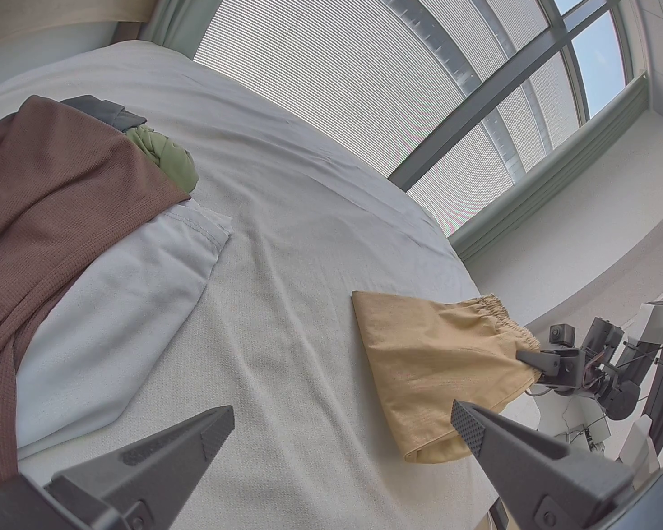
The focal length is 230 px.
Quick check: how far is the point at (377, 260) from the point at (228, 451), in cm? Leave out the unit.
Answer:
44.9
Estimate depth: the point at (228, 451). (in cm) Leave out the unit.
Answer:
14.0
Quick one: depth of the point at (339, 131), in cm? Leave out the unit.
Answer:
124.5
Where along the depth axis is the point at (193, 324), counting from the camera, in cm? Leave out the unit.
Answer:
19.7
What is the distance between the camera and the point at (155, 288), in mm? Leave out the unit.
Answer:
169
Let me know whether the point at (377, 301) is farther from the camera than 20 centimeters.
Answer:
Yes.
